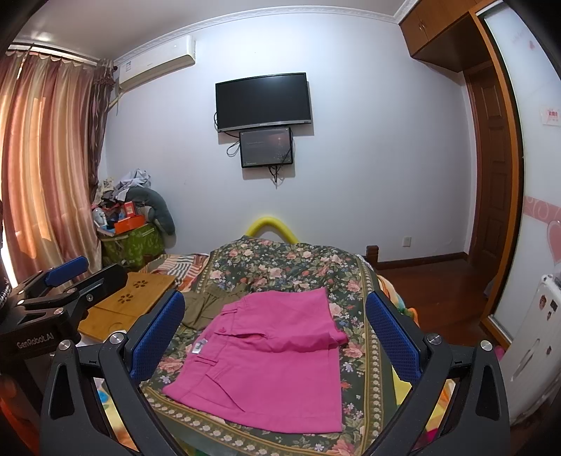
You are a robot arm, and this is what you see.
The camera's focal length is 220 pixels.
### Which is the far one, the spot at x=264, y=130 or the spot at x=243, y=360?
The spot at x=264, y=130.

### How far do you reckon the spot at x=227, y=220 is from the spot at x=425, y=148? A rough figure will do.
Just about 1.9 meters.

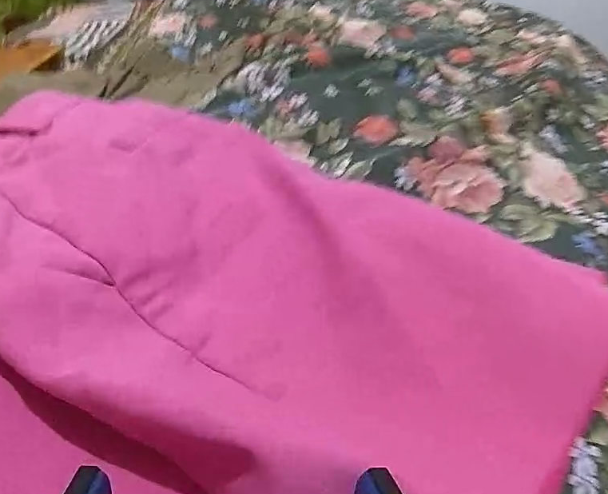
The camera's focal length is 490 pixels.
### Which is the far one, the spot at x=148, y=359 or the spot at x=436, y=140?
The spot at x=436, y=140.

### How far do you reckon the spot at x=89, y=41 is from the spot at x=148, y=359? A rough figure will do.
Just about 0.9 meters.

